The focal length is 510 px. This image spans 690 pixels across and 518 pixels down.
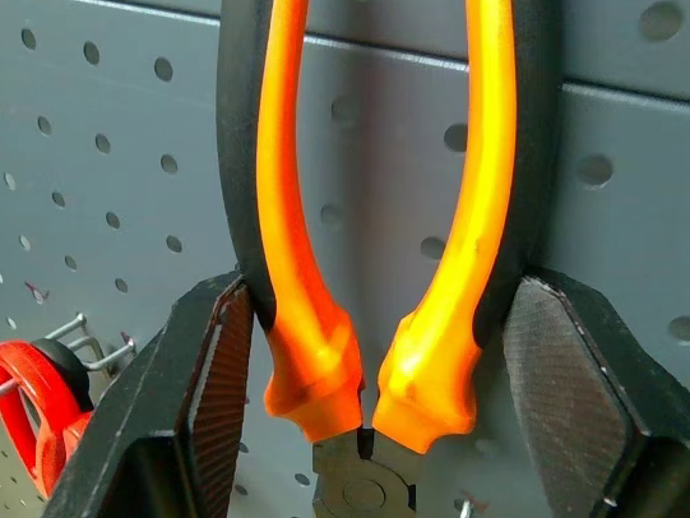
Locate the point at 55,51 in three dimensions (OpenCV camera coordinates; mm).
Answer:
(-74, -53, 124)

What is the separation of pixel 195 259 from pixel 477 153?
0.281 feet

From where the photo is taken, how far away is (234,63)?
0.238 ft

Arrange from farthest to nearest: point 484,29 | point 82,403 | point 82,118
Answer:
point 82,403
point 82,118
point 484,29

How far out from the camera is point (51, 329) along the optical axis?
0.618 feet

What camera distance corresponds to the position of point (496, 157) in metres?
0.07

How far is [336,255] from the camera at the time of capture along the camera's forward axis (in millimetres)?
117

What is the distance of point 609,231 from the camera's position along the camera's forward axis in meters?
0.09

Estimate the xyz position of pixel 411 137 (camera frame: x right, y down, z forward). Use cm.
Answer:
(1.3, -2.4, 9.7)

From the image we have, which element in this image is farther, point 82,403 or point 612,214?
point 82,403

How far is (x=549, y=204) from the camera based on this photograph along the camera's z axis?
0.305 ft

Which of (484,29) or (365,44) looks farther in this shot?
(365,44)

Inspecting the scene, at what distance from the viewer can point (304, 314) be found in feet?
0.28

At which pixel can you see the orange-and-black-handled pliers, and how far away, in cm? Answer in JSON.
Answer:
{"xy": [426, 359], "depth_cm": 8.6}

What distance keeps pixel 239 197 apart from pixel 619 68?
6.3 centimetres

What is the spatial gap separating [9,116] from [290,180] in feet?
0.38

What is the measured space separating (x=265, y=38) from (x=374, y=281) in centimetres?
6.1

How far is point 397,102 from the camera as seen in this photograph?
0.10 meters
